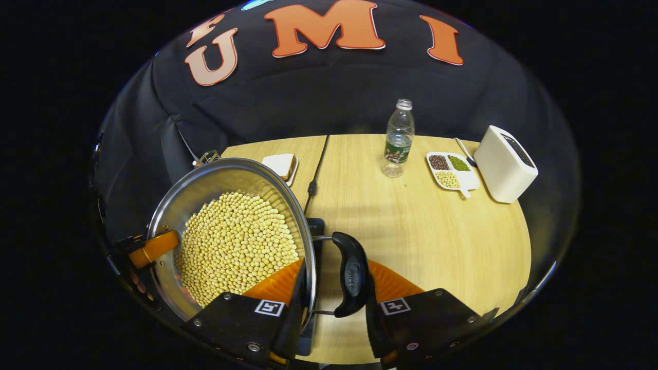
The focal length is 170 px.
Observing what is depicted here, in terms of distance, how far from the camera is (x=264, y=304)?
7.1 cm

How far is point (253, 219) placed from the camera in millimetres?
209

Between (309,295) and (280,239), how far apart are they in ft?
0.32

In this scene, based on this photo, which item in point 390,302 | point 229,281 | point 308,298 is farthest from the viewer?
point 229,281

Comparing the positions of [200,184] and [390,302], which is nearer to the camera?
[390,302]

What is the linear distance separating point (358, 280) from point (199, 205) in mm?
259

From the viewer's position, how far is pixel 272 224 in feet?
0.66

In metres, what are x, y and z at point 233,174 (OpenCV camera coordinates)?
(-0.119, -0.039, 0.191)

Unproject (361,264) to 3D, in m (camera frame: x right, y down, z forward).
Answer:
(0.025, 0.052, 0.111)

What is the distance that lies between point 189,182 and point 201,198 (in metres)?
0.04

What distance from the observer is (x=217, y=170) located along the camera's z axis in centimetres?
18.7

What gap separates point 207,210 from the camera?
22.1 centimetres

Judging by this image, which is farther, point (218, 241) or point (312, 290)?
point (218, 241)

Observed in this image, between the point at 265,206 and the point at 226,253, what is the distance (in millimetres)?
91

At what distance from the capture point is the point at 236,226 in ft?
0.66

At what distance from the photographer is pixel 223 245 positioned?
0.19 meters

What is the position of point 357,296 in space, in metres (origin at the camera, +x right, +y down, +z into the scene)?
(0.021, 0.074, 0.096)

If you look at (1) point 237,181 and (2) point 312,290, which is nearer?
(2) point 312,290

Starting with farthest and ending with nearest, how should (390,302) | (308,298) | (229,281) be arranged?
(229,281)
(308,298)
(390,302)

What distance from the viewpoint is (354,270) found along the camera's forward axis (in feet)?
0.36

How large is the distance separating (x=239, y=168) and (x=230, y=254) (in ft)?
0.41

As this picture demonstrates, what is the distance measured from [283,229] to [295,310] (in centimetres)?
12.5

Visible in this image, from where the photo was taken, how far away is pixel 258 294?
0.08 metres
